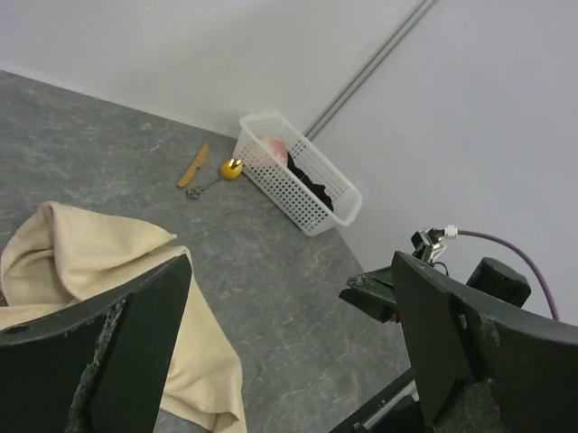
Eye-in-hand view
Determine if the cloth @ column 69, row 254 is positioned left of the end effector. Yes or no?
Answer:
Yes.
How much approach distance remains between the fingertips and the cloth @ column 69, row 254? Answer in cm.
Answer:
12.6 centimetres.
